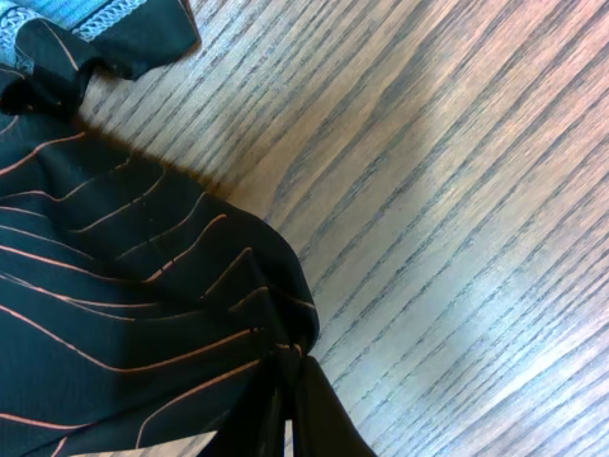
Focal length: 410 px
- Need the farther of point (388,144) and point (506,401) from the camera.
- point (506,401)
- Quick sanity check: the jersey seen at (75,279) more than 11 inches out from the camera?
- no
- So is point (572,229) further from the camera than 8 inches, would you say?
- no
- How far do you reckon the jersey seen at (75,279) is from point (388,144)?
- roughly 4.3 inches
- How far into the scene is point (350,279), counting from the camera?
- roughly 5.6 inches
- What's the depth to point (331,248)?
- roughly 5.4 inches
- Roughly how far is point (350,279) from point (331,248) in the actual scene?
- roughly 0.5 inches
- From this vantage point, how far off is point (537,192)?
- roughly 5.4 inches
